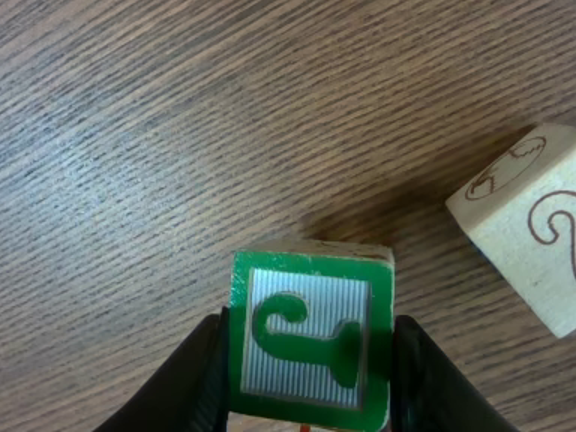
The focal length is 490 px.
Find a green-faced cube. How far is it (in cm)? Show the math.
Pixel: (312, 287)
Endpoints: (230, 330), (391, 338)
Apparent span = sqrt((391 - 230)^2 + (338 - 330)^2) = 161 px
Physical span: about 2.8 cm
Distance = focal length * physical span / apparent span = 490 * 2.8 / 161 = 8.5 cm
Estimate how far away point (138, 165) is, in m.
0.135
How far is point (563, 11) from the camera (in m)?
0.115
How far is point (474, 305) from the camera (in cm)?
12.6
